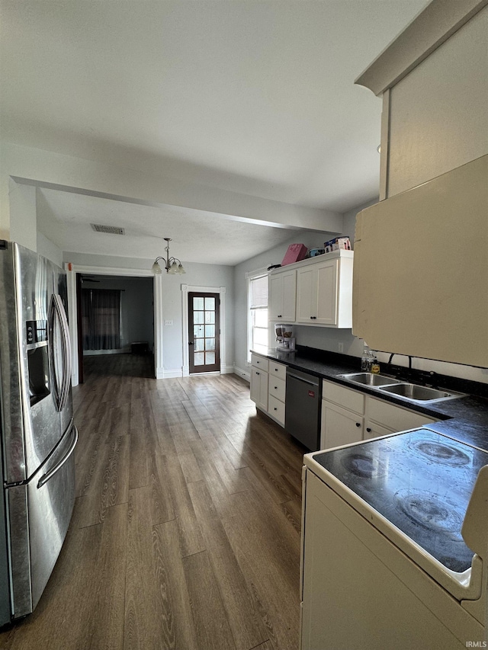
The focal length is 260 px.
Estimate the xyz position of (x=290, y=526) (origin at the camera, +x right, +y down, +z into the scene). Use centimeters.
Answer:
(32, 139, 182)

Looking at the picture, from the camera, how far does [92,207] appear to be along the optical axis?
297 centimetres

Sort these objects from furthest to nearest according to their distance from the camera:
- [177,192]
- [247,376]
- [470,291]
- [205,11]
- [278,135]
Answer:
[247,376] > [177,192] > [278,135] > [205,11] > [470,291]

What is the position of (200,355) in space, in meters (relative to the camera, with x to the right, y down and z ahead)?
(-1.06, 0.74, 6.42)

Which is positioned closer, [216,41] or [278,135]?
[216,41]

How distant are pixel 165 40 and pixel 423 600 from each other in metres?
2.17

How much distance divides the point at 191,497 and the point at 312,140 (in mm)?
2838

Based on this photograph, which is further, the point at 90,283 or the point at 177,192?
the point at 90,283

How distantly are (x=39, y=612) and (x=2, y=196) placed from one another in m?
2.54

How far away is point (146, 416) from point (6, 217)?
2807mm

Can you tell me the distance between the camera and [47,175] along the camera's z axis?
2.03 meters

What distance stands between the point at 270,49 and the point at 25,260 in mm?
1534

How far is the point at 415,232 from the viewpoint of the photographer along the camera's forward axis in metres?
0.56

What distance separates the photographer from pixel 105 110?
63.7 inches

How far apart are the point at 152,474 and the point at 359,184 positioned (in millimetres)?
3317

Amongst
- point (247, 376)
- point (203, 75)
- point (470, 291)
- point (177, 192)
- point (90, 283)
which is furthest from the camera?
point (90, 283)

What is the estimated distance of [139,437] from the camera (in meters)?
3.11

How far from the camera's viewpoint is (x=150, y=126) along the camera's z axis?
5.74ft

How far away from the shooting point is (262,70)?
135cm

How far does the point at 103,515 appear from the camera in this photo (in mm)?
1912

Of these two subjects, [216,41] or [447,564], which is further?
[216,41]

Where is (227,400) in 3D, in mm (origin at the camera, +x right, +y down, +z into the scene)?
(-279, 1285, 4500)

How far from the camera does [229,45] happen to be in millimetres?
1227
